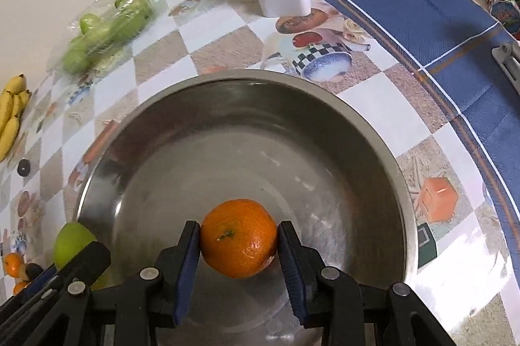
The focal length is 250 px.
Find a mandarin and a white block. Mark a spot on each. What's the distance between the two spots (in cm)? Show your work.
Mandarin: pixel (239, 236), depth ≈ 10.7 cm
White block: pixel (287, 1), depth ≈ 18.9 cm
Gap in the image plane ≈ 19.2 cm
Depth gap = 18.9 − 10.7 = 8.2 cm
Distance = √(gap in the image plane² + depth gap²) = √(19.2² + 8.2²) = 20.9 cm
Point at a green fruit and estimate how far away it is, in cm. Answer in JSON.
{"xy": [72, 245], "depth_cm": 12.5}
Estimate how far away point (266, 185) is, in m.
0.159
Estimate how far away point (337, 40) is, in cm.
17.6
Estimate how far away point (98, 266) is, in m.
0.118
